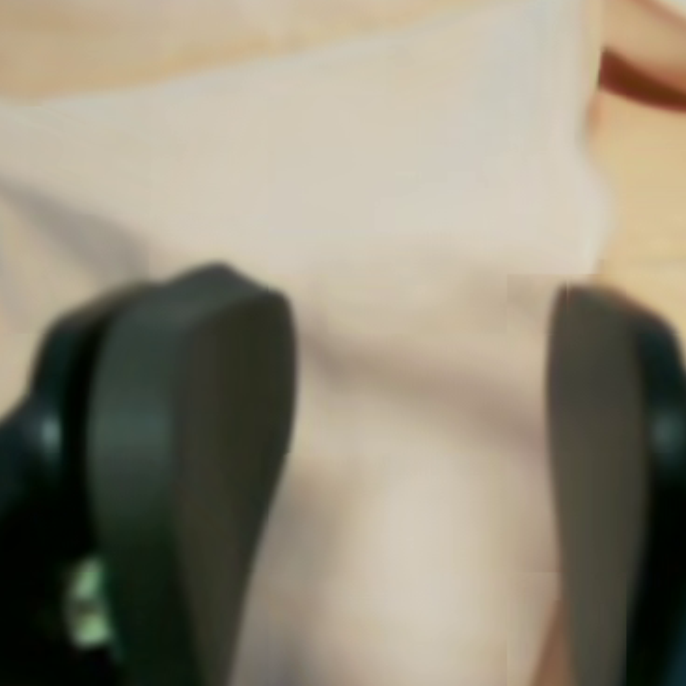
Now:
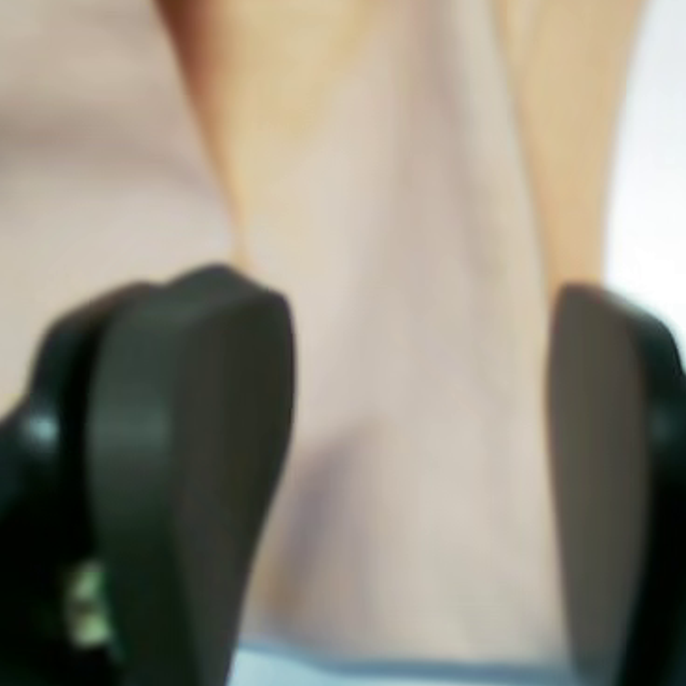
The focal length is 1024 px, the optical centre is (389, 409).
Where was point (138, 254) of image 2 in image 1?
[476, 500]
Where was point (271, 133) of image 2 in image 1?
hidden
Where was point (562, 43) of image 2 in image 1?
out of view
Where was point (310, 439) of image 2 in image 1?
out of view
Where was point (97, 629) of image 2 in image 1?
on the gripper
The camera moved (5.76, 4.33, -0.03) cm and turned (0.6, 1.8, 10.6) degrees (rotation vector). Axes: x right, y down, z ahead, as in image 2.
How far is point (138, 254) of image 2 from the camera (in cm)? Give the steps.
In image 1: (476, 500)
Lens distortion: small
Without the rotation = (476, 500) rotated by (-0.6, -1.8, -10.6) degrees = (460, 496)
Disparity in x = 460 - 138 = 322 px
Pixels from centre = 460 - 389 = 71 px
Depth = (focal length · move right - pixels from centre · move ahead) / disparity = (1024 · 5.76 - 71 · (-0.03)) / 322 = (5898.24 - (-2.13)) / 322 = 5900.37 / 322 = 18.3 cm
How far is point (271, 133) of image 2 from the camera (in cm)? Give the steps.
In image 1: hidden, so can't triangulate
Estimated depth ≈ 18.7 cm
